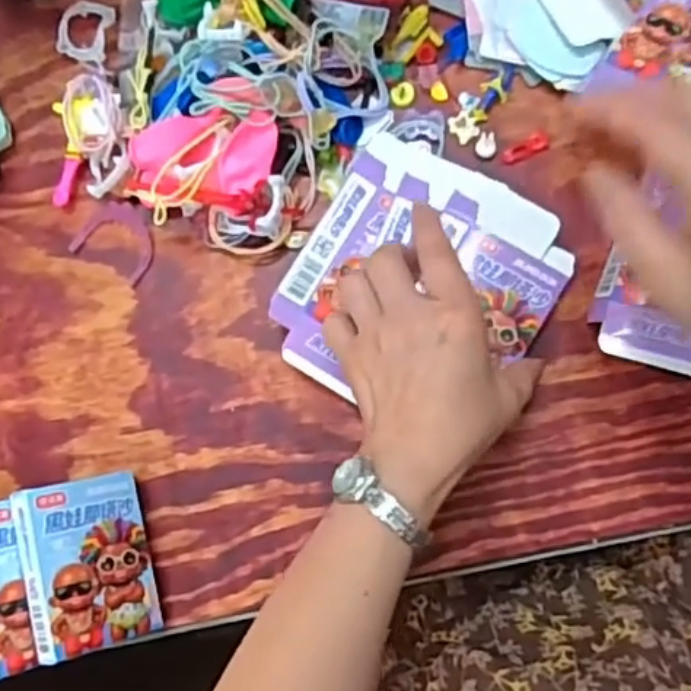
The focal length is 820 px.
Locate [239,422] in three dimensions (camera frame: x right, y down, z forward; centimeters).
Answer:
(-6.4, 4.6, 49.7)

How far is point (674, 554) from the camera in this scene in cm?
49.3

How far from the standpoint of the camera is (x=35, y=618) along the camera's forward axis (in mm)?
441

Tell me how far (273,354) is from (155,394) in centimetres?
7.7

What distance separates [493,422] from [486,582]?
0.167 metres

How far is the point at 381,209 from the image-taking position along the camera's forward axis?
49.6 centimetres

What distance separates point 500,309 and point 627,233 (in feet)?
0.466

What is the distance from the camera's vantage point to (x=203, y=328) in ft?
1.662

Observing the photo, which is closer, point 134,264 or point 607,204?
point 607,204

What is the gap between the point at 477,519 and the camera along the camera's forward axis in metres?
0.472

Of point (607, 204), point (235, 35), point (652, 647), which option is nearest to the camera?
point (607, 204)

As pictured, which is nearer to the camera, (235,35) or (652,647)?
(652,647)

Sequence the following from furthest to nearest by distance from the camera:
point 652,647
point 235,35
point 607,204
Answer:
point 235,35 > point 652,647 > point 607,204

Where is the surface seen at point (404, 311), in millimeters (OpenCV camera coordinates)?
(31, -18, 432)

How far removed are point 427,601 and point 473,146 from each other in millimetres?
282

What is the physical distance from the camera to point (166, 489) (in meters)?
0.497

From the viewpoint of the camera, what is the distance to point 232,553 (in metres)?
0.485

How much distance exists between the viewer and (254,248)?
1.649ft

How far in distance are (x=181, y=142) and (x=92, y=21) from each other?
0.426 ft

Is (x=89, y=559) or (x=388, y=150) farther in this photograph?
(x=388, y=150)

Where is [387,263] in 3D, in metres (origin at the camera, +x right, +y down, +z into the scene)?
(0.022, -0.045, 0.446)

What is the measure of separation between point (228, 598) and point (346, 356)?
16.7cm

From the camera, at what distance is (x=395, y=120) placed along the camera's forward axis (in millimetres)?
511
